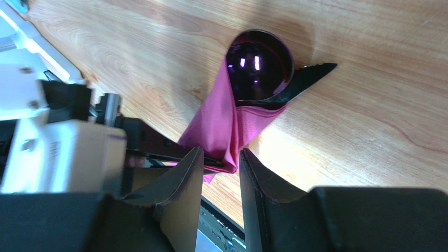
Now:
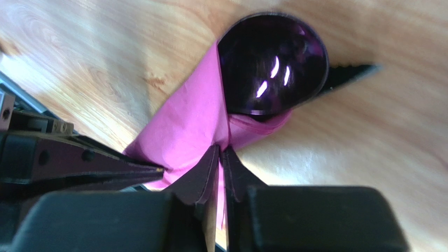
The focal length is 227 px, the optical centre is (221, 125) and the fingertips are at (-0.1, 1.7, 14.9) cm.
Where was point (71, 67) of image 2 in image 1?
[133, 86]
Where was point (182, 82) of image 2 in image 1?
[212, 89]
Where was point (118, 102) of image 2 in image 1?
[167, 111]
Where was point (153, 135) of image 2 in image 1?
[194, 130]
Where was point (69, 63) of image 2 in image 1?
[132, 84]
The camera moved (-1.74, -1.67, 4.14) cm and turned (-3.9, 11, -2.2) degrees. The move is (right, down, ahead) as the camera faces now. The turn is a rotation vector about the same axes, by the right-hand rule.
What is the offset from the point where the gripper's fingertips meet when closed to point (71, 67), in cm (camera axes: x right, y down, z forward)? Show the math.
In image 1: (133, 86)
Lens distortion: small
With the camera's turn undone = (133, 86) rotated by (3.9, -11, 2.2) degrees = (78, 60)
Parallax in x = 78 − 71 = 7 px, too small to triangulate
Depth ≈ 22.5 cm
Right of the camera ≈ -15.1 cm
Down from the camera ≈ -5.9 cm
From the fingertips = (right, down, depth) − fingertips = (-15.1, -5.9, 22.5) − (-0.1, 1.7, 14.9) = (-15.0, -7.6, 7.6) cm
Between the fingers? no
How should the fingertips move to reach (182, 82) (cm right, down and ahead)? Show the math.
In image 1: (212, 89)
Lens distortion: small
With the camera's turn undone = (212, 89) rotated by (3.9, -11, 2.2) degrees = (169, 71)
Parallax in x = 169 − 182 = -13 px
Pixels from centre = 169 − 221 = -52 px
Depth = (focal length × move right − pixels from centre × move ahead) ÷ parallax = (227 × (-1.74) − (-52) × 4.14) ÷ (-13) = (-394.98 − (-215.28)) ÷ (-13) = -179.7 ÷ (-13) = 13.8 cm
Right of the camera = (x − centre x) × depth ÷ focal length = (182 − 221) × 13.8 ÷ 227 = -2.4 cm
Down from the camera = (y − centre y) × depth ÷ focal length = (82 − 125) × 13.8 ÷ 227 = -2.6 cm
From the fingertips = (right, down, depth) − fingertips = (-2.4, -2.6, 13.8) − (-0.1, 1.7, 14.9) = (-2.3, -4.3, -1.1) cm
Between the fingers? no
